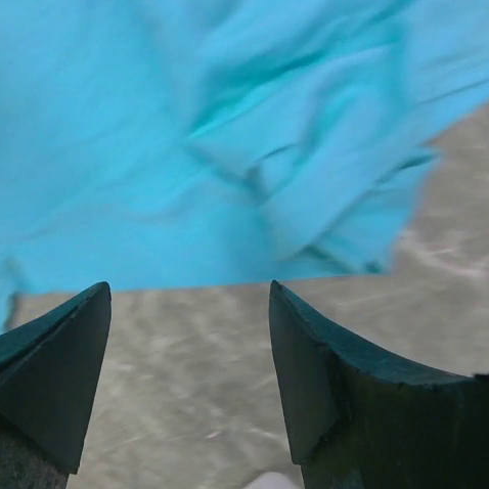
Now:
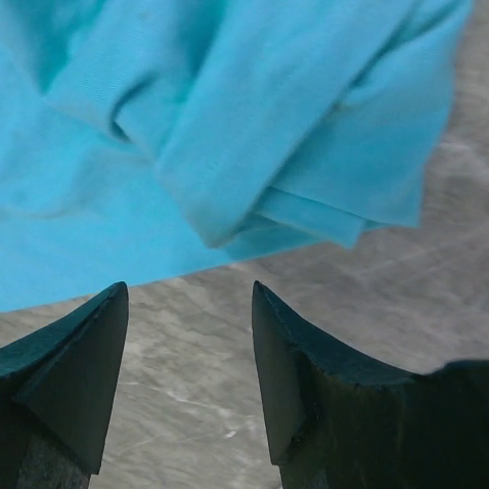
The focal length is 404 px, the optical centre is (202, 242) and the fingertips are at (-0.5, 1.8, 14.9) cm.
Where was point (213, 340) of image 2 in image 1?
[229, 343]
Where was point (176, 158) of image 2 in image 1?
[287, 192]
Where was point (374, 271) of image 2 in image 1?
[351, 304]
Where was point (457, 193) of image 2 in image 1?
[402, 262]
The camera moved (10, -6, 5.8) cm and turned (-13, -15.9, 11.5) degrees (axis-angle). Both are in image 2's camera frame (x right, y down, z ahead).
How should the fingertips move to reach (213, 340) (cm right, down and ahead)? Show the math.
Match in image 1: (229, 343)
Lens distortion: small
With the camera's turn undone = (229, 343) rotated by (13, 15.9, -11.5) degrees = (356, 234)
Disparity in x = 356 - 213 = 143 px
Pixels from centre = 356 - 202 = 154 px
Depth = (focal length * move right - pixels from centre * move ahead) / disparity = (404 * 10 - 154 * 5.8) / 143 = (4040 - 893.2) / 143 = 3146.8 / 143 = 22.0 cm
Right of the camera = (x - centre x) * depth / focal length = (213 - 202) * 22.0 / 404 = 0.6 cm
Down from the camera = (y - centre y) * depth / focal length = (340 - 242) * 22.0 / 404 = 5.3 cm
From the fingertips = (right, down, depth) - fingertips = (0.6, 5.3, 22.0) - (-0.5, 1.8, 14.9) = (1.1, 3.5, 7.1) cm
Is that point where the fingertips would close? no
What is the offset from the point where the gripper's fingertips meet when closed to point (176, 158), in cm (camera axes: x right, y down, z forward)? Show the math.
Match in image 1: (287, 192)
Lens distortion: small
With the camera's turn undone = (287, 192) rotated by (13, 15.9, -11.5) degrees = (400, 52)
Disparity in x = 400 - 176 = 224 px
Pixels from centre = 400 - 202 = 198 px
Depth = (focal length * move right - pixels from centre * move ahead) / disparity = (404 * 10 - 198 * 5.8) / 224 = (4040 - 1148.4) / 224 = 2891.6 / 224 = 12.9 cm
Right of the camera = (x - centre x) * depth / focal length = (176 - 202) * 12.9 / 404 = -0.8 cm
Down from the camera = (y - centre y) * depth / focal length = (158 - 242) * 12.9 / 404 = -2.7 cm
From the fingertips = (right, down, depth) - fingertips = (-0.8, -2.7, 12.9) - (-0.5, 1.8, 14.9) = (-0.3, -4.5, -2.0) cm
Is that point where the fingertips would close? no
